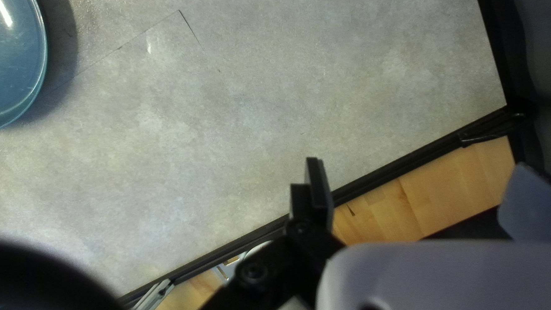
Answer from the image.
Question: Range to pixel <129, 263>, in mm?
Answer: Around 500 millimeters.

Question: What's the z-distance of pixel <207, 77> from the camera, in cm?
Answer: The depth is 39.6 centimeters.

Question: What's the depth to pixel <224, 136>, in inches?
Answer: The camera is 16.9 inches from pixel <224, 136>.

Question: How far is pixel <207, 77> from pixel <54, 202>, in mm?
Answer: About 278 millimeters apart.

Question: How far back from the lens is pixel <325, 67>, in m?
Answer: 0.402 meters.

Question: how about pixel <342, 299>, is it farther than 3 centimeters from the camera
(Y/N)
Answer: Y.

